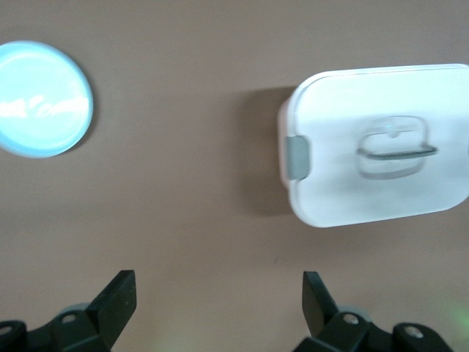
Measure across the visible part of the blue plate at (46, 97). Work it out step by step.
Real span ≈ 18.6 cm
Edge pixels: (46, 45), (46, 157)
Apparent span = 157 - 45 = 112 px
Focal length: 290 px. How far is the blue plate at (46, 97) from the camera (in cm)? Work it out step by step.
Distance = focal length × real span / apparent span = 290 × 18.6 / 112 = 48.2 cm
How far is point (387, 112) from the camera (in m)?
0.427
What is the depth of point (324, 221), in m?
0.452
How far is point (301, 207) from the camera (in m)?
0.439
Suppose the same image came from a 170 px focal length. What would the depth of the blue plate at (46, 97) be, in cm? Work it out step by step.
Distance = focal length × real span / apparent span = 170 × 18.6 / 112 = 28.2 cm
